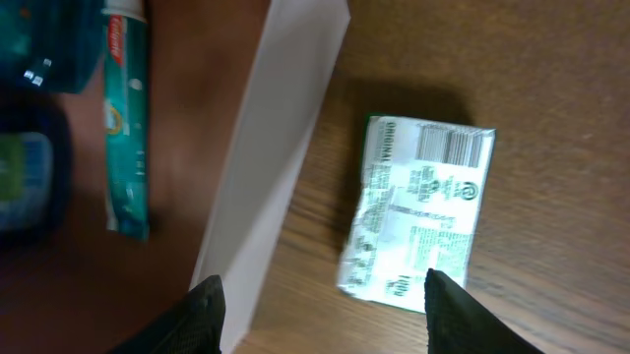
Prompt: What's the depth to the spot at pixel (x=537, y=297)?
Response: 6 inches

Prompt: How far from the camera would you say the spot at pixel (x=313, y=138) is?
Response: 7 inches

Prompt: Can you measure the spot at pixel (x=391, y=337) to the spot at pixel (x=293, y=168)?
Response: 4 inches

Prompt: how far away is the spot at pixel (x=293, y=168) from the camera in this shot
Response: 7 inches

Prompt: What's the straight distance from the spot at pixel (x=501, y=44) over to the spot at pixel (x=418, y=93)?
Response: 2 inches

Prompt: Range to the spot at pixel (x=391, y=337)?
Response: 7 inches

